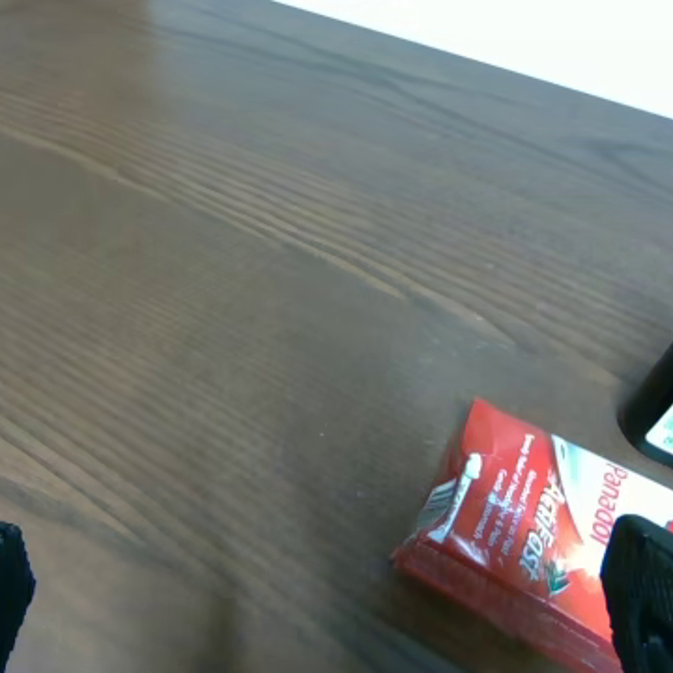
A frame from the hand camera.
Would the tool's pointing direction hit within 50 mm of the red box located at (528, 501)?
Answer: No.
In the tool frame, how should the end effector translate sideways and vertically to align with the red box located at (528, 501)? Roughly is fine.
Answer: Right: 8 cm, down: 7 cm.
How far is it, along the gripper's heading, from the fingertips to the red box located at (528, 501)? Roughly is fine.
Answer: Roughly 10 cm.
